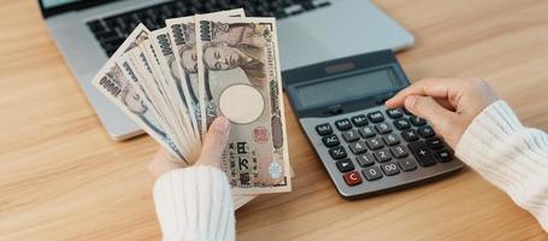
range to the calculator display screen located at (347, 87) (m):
1.388
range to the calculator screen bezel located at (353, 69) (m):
1.411
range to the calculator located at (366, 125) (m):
1.323
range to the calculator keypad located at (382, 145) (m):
1.297
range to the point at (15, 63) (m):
1.499
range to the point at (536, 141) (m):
1.248
